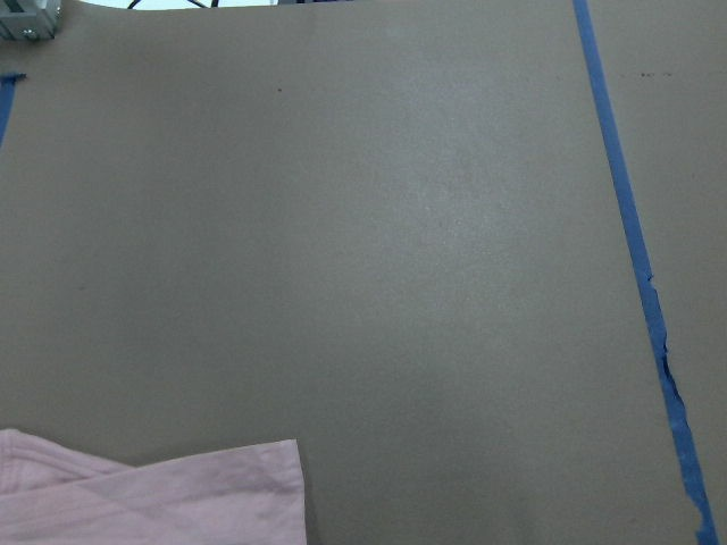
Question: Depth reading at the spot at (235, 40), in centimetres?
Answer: Approx. 37.2 cm.

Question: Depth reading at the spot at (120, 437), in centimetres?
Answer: Approx. 27.4 cm.

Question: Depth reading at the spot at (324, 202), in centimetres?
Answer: Approx. 32.4 cm.

